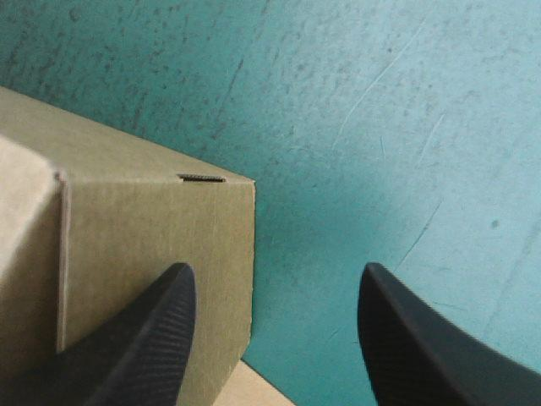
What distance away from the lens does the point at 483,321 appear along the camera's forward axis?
0.791 ft

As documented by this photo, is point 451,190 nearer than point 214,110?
Yes

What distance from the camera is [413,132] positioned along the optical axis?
0.244 meters

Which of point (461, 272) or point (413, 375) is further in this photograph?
point (461, 272)

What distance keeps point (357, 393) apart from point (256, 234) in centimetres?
11.4

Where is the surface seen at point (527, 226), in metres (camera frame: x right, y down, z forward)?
(0.144, 0.024, 0.235)

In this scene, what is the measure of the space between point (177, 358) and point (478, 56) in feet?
0.735

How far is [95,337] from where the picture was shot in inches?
3.19

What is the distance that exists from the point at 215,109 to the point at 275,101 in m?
0.039

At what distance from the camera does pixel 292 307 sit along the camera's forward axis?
0.261 metres

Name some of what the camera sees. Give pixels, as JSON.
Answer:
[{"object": "corner wall", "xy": [152, 228]}]

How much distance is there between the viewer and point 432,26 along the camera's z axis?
240 millimetres

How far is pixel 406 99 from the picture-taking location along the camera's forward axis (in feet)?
0.802

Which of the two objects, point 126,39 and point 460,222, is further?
point 126,39

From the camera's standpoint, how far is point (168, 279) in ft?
0.346

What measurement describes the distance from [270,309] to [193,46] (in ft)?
0.572

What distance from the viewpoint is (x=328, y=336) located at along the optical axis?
10.15 inches

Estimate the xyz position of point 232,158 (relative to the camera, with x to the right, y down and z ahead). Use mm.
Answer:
(-23, -16, 265)
